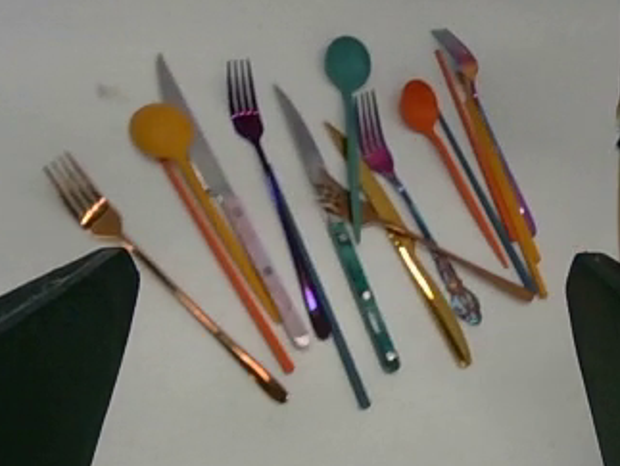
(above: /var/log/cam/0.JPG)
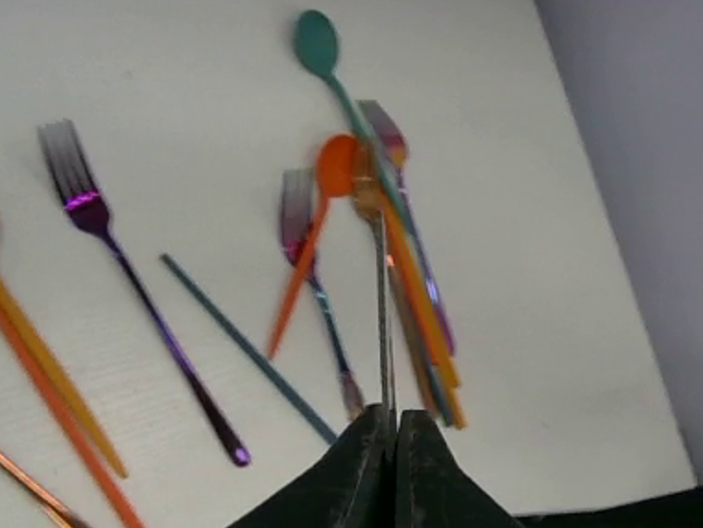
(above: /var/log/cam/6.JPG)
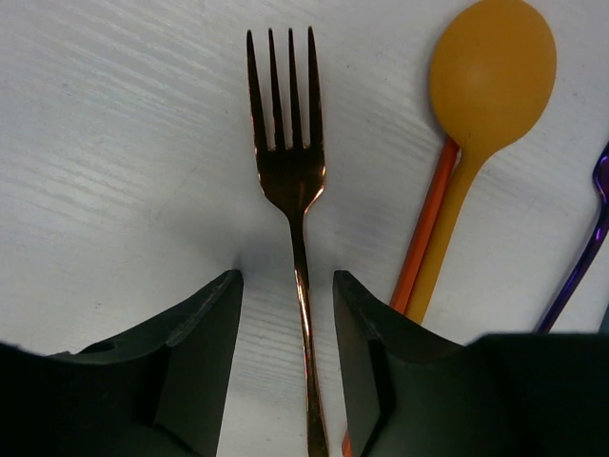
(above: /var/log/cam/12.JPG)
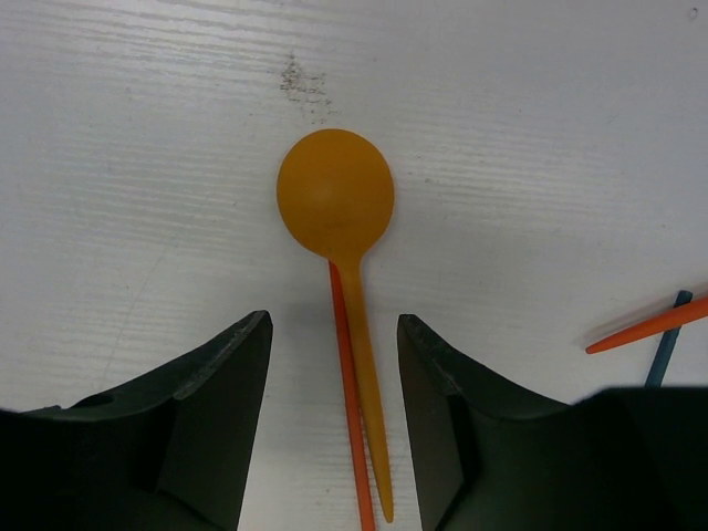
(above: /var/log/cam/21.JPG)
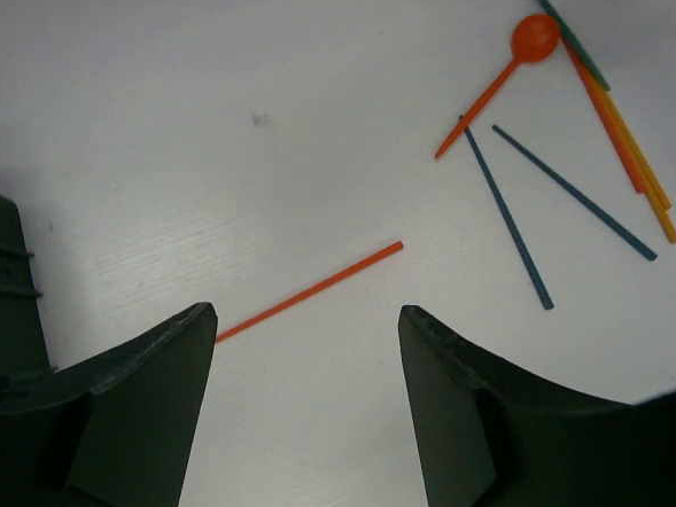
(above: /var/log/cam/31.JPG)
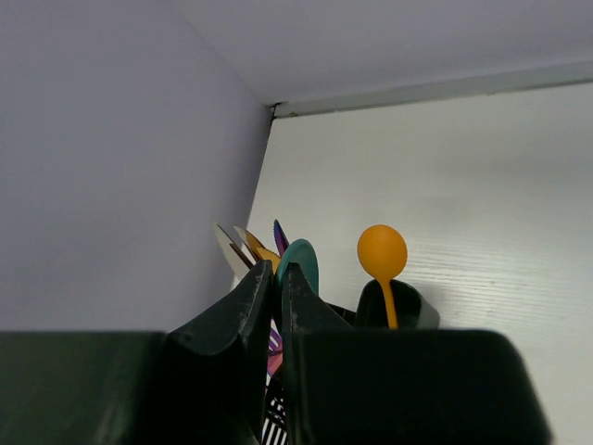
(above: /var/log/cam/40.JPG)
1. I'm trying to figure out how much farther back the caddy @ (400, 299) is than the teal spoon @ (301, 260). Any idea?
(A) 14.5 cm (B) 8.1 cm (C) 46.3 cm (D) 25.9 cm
A
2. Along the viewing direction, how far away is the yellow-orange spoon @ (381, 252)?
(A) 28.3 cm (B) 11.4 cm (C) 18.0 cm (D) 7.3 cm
A
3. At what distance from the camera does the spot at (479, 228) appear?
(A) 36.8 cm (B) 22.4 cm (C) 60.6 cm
A
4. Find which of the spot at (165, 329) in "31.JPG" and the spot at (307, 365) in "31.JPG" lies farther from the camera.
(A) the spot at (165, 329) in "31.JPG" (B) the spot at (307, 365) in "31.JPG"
B
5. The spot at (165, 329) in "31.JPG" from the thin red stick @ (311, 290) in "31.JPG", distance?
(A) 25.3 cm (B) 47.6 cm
A
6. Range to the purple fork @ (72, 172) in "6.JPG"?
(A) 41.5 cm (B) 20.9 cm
A
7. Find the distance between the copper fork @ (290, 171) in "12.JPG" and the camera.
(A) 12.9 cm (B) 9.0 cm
A
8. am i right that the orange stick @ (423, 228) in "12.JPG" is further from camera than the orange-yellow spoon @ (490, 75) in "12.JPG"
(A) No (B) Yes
B
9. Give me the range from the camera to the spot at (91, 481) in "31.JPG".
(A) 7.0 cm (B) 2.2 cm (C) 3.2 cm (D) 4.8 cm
A
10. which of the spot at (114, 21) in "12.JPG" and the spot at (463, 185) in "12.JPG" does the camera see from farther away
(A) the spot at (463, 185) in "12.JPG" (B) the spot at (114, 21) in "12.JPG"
A
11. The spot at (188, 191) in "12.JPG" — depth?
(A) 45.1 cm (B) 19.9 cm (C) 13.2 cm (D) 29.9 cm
C
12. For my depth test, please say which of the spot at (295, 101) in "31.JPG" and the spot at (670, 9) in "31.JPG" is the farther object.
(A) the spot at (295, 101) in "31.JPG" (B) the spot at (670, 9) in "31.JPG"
B
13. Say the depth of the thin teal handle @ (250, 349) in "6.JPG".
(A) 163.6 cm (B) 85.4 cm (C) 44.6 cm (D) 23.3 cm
C
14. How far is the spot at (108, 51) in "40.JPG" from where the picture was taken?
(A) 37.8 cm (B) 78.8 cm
A
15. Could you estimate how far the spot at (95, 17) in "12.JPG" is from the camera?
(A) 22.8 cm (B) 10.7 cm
B
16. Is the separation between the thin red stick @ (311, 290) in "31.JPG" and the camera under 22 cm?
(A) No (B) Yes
A
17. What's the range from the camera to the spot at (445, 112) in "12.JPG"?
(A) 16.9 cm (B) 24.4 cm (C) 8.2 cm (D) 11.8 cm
D
